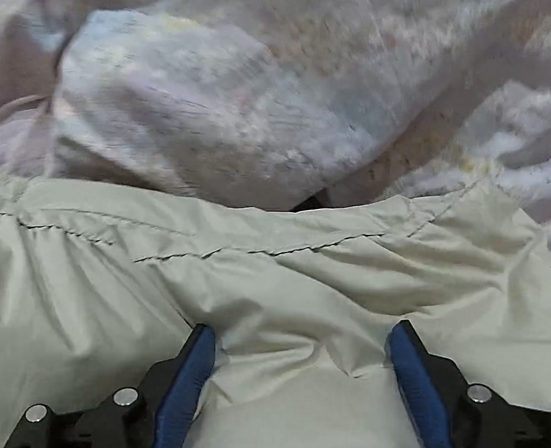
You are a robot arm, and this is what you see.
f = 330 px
(1) What is the Euclidean distance between the jacket at pixel [251, 283] and the spot at [548, 59]? A rough figure will do. Spell it out.
Solution: Twenty-three centimetres
(2) Does the spot at [548, 59] lie farther from the camera than the spot at [408, 237]?
Solution: Yes
(3) In three-dimensional space, how far apart are the spot at [408, 237] and the spot at [71, 69]? A rough figure will do. Spell it out.
Solution: Twenty-five centimetres
(4) Could you estimate how far the jacket at pixel [251, 283] is from the camera? A rough figure will do. Spell it out.
Solution: Twelve centimetres
(5) Does the spot at [387, 280] lie beyond 5.8 centimetres of the camera?
Solution: Yes
(6) Guess how far the spot at [129, 300] is from the lens. A rough figure will do. Spell it out.
Solution: Twelve centimetres
